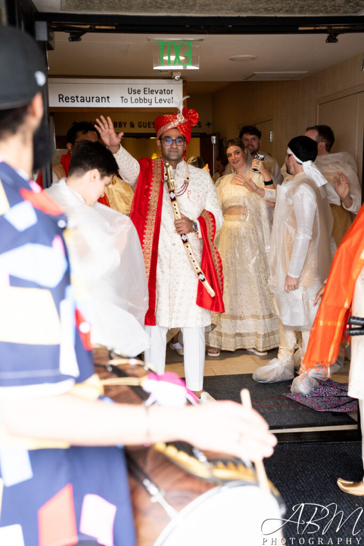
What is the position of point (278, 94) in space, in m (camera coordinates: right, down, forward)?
(1.13, -2.09, 6.21)

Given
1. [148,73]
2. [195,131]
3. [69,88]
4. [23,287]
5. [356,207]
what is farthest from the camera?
[195,131]

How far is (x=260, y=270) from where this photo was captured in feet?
14.7

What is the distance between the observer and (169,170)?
3.29 meters

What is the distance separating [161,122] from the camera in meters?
3.34

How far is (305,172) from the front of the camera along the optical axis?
3.57 metres

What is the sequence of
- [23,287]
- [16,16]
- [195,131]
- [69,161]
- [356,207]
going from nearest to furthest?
[23,287], [16,16], [69,161], [356,207], [195,131]

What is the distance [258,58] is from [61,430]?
439cm

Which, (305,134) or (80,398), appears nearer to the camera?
(80,398)

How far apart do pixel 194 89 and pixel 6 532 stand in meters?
8.51

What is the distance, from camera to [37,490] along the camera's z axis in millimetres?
777

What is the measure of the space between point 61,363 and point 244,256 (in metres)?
3.83

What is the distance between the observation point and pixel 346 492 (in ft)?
7.79

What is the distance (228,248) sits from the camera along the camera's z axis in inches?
177

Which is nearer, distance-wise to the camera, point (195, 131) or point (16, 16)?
point (16, 16)

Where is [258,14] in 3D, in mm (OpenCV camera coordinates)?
(402, -1365, 2797)

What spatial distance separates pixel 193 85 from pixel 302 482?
258 inches

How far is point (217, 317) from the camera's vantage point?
14.8 ft

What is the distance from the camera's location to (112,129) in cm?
292

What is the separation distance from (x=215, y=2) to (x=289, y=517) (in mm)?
2430

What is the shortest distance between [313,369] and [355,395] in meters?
1.45

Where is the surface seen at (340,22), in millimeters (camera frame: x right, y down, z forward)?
(844, -1337, 2826)

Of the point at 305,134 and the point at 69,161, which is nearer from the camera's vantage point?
the point at 69,161
